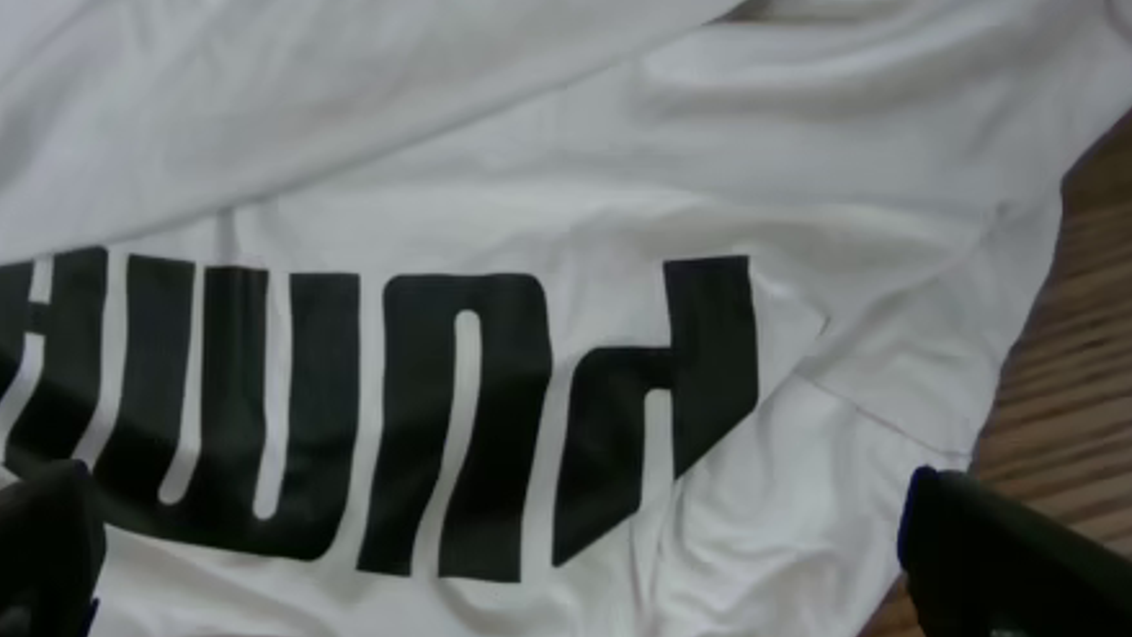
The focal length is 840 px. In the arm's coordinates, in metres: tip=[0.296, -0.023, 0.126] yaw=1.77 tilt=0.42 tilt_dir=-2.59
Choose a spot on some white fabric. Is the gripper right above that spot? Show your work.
White fabric: pixel (315, 37)
Where the gripper would land: (596, 308)
Error right in the image ≈ -0.083 m
Error up in the image ≈ 0.076 m
Image right, in the arm's axes = (cos(yaw), sin(yaw)) = (cos(1.77), sin(1.77)) = (-0.198, 0.980)
Image up, in the arm's axes = (-sin(yaw), cos(yaw)) = (-0.980, -0.198)
Move = error right × image right + error up × image up = -0.083 × (-0.198, 0.980) + 0.076 × (-0.980, -0.198) = (-0.058, -0.096) m
Target = tip + move = (0.296, -0.023) + (-0.058, -0.096) = (0.238, -0.119) m
Length of the move = √((-0.058)² + (-0.096)²) = 0.112 m
Lined up (within 0.02 m)? 0.112 ≥ 0.02, so no
